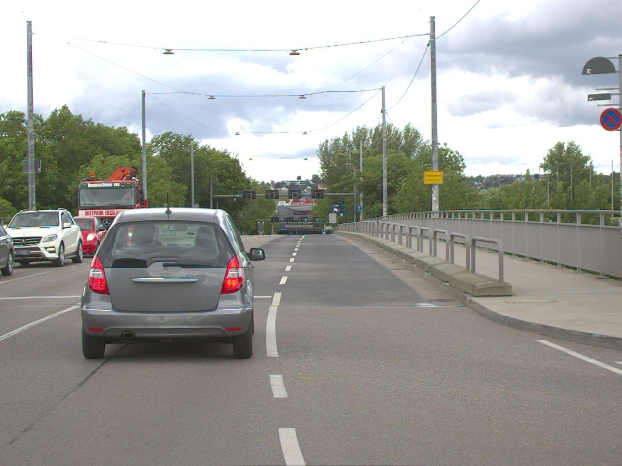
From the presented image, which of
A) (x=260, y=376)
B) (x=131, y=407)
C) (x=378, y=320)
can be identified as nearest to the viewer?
(x=131, y=407)

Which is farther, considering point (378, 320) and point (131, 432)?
point (378, 320)

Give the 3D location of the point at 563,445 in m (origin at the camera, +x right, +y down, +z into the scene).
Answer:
(1.74, 1.45, 9.16)

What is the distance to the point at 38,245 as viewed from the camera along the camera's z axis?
38924 millimetres

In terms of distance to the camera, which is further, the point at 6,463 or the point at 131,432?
the point at 131,432

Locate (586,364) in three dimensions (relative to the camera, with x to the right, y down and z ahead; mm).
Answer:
(2844, 1351, 13766)

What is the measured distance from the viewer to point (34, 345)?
1553 cm

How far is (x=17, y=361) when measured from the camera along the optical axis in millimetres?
13742

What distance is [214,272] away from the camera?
1284cm

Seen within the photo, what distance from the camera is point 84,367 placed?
13102 mm

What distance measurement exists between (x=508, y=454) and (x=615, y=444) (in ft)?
2.91

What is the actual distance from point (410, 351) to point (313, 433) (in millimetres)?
5348

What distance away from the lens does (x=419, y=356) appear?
14408 millimetres

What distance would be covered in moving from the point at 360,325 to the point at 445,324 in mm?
1182

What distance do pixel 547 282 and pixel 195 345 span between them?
1372cm

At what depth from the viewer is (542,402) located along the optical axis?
36.7ft

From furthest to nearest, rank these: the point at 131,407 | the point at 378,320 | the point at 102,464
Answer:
the point at 378,320 → the point at 131,407 → the point at 102,464

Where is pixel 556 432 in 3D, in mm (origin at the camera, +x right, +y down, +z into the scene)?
(1817, 1460, 9838)

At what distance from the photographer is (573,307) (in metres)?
19.2

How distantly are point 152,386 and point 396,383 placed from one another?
7.33ft

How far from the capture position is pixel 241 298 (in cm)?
1285

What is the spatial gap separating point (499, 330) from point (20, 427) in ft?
29.5

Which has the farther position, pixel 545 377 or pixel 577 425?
pixel 545 377
